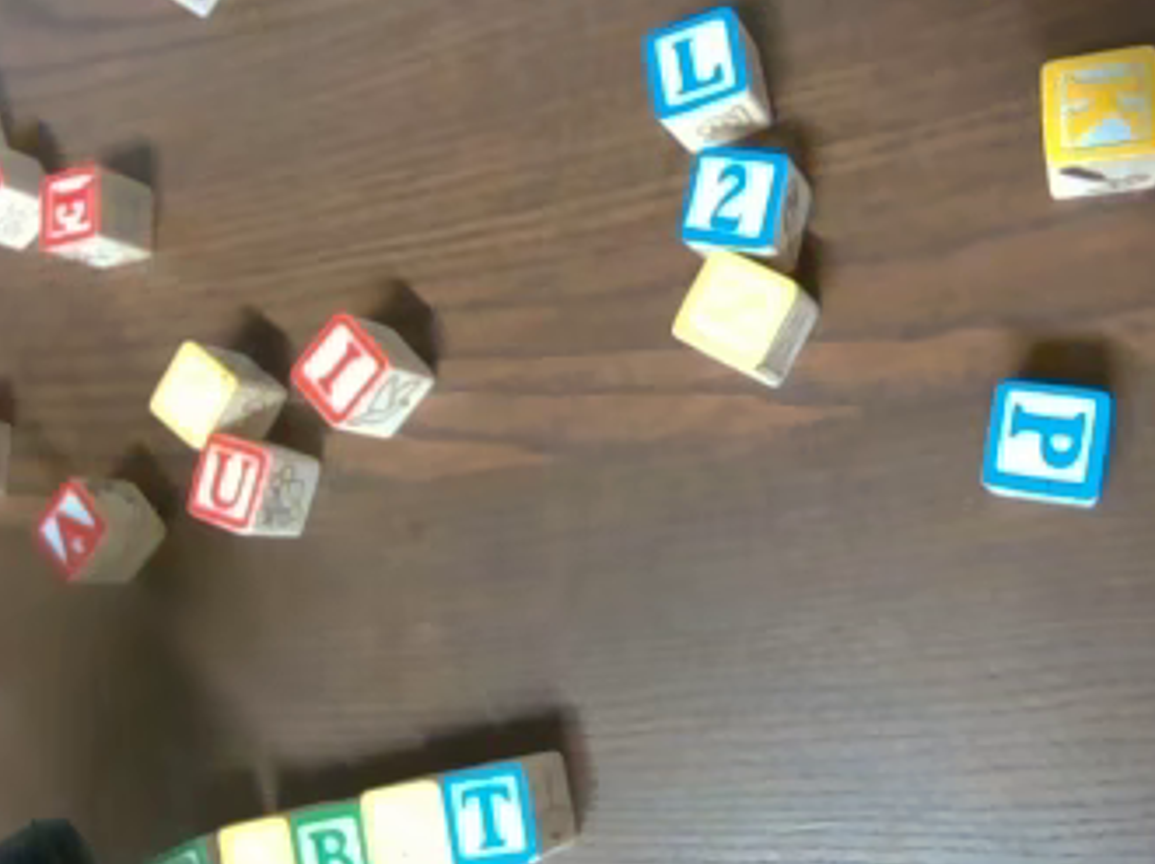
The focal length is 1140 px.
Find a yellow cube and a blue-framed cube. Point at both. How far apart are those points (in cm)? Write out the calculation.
Yellow cube: at (1100, 113), depth ≈ 30.6 cm
Blue-framed cube: at (1048, 449), depth ≈ 30.2 cm
Gap in the image plane ≈ 9.2 cm
Depth gap = 30.6 - 30.2 = 0.4 cm
Total distance = √(gap in the image plane² + depth gap²) = √(9.2² + 0.4²) = 9.2 cm
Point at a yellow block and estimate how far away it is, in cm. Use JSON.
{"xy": [400, 813], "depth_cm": 36.3}
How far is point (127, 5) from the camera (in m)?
0.487
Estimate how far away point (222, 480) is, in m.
0.402
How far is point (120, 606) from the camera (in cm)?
45.4
